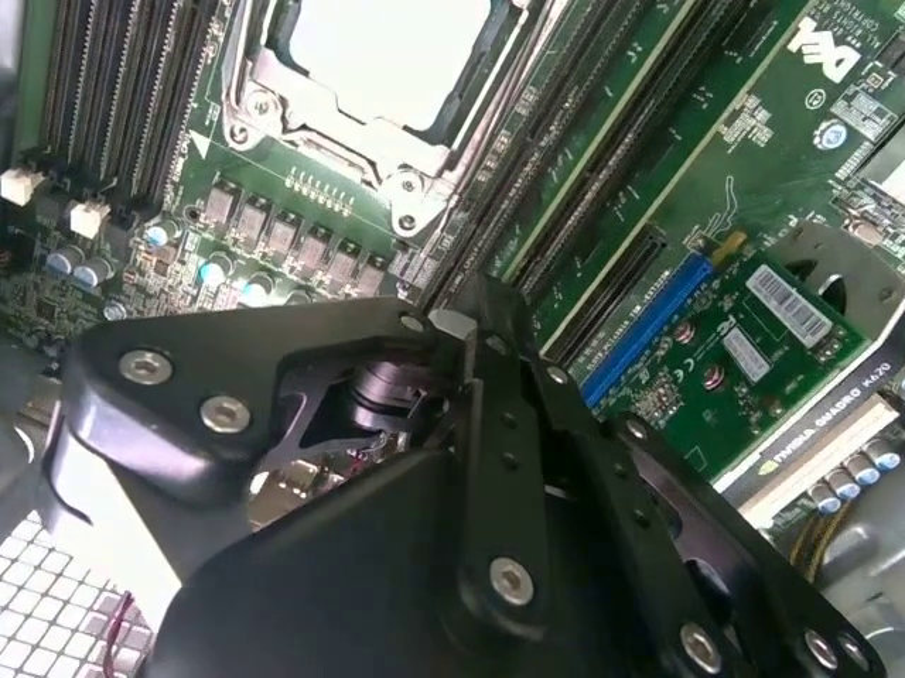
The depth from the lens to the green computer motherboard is 17.0 cm.
